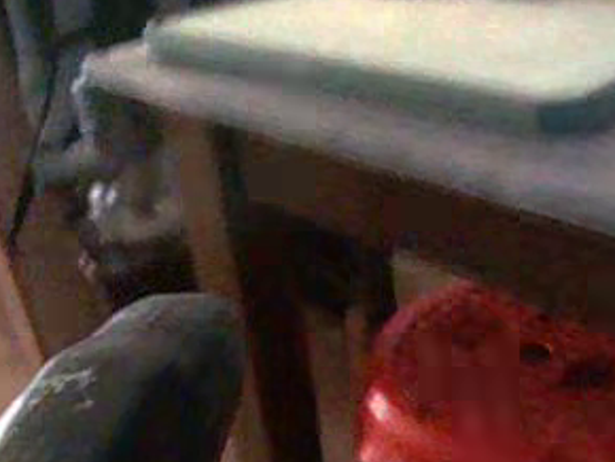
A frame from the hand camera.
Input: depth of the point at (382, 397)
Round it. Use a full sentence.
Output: The camera sees the point at (382, 397) at a depth of 67cm.
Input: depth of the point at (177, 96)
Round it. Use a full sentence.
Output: The camera sees the point at (177, 96) at a depth of 61cm.
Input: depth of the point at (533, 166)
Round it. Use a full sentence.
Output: The camera sees the point at (533, 166) at a depth of 42cm.
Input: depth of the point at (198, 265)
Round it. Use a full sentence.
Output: The camera sees the point at (198, 265) at a depth of 75cm.
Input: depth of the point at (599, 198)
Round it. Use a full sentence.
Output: The camera sees the point at (599, 198) at a depth of 38cm.
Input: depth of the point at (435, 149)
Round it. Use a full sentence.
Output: The camera sees the point at (435, 149) at a depth of 45cm.
